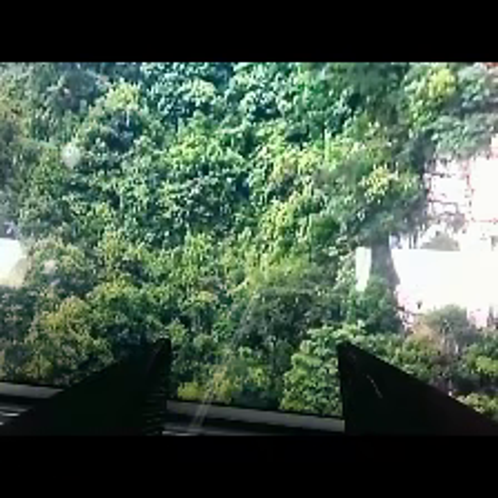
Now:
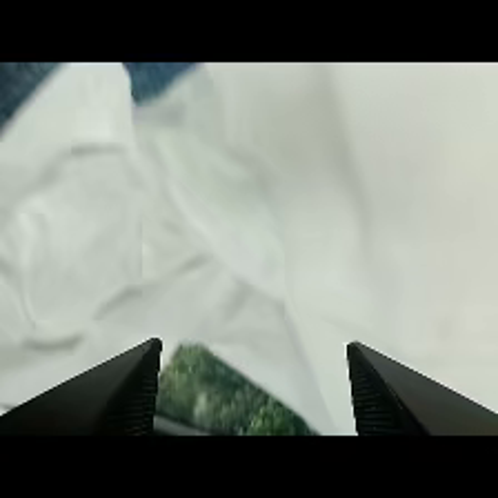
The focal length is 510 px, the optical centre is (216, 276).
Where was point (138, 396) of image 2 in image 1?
on the gripper
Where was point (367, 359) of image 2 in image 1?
on the gripper
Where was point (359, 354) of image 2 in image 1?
on the gripper
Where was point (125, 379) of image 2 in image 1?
on the gripper
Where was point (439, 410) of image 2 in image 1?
on the gripper
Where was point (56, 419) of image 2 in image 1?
on the gripper
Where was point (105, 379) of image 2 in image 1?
on the gripper
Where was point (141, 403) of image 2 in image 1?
on the gripper
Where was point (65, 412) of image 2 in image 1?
on the gripper
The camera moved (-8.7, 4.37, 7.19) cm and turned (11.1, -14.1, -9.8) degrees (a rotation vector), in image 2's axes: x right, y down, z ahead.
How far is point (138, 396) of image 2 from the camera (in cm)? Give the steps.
Same point in image 1: it moves with the camera, so can't triangulate
Depth: about 14.4 cm
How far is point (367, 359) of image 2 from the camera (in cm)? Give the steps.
Same point in image 1: it moves with the camera, so can't triangulate
Depth: about 14.6 cm
